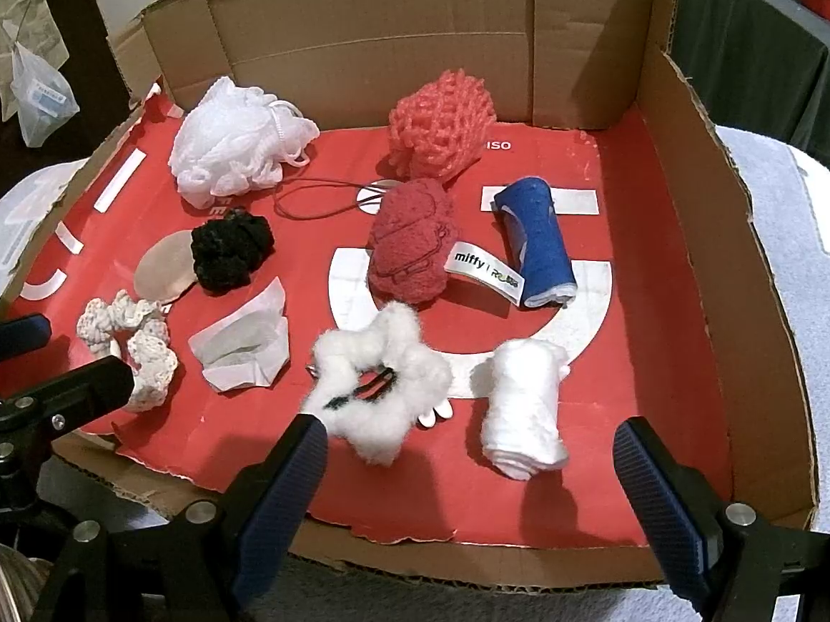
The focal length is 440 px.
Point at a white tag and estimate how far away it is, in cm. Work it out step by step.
Location: (486, 271)
Edges: (450, 253), (523, 288)
Apparent size = √((523 − 450)² + (288 − 253)²) = 81 px
Physical size ≈ 3.3 cm
Distance = focal length × physical size ÷ apparent size = 440 × 3.3 ÷ 81 = 17.9 cm
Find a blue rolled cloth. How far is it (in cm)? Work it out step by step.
Location: (535, 242)
Edges: (512, 250), (562, 236)
Apparent size = √((562 − 512)² + (250 − 236)²) = 52 px
Physical size ≈ 2.4 cm
Distance = focal length × physical size ÷ apparent size = 440 × 2.4 ÷ 52 = 20.3 cm
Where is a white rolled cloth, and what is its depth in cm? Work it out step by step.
Location: (522, 411)
Edges: (487, 409), (557, 409)
Apparent size = 557 − 487 = 70 px
Physical size ≈ 2.4 cm
Distance = focal length × physical size ÷ apparent size = 440 × 2.4 ÷ 70 = 15.1 cm
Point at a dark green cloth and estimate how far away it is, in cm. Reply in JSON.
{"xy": [808, 71], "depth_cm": 44.5}
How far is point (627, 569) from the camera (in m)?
0.104
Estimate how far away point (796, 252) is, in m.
0.212
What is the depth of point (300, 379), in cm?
17.9
